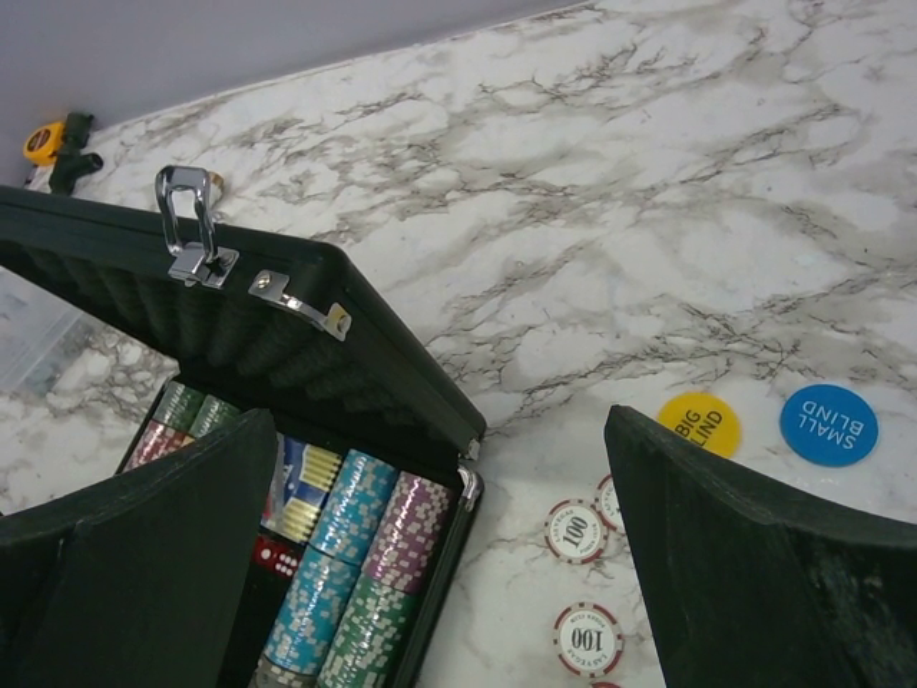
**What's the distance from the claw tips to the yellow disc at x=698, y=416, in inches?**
approx. 10.5 in

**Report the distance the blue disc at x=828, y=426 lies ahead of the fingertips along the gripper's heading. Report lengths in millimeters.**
approx. 96 mm

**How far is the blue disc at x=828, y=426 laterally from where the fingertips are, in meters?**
right by 0.226 m

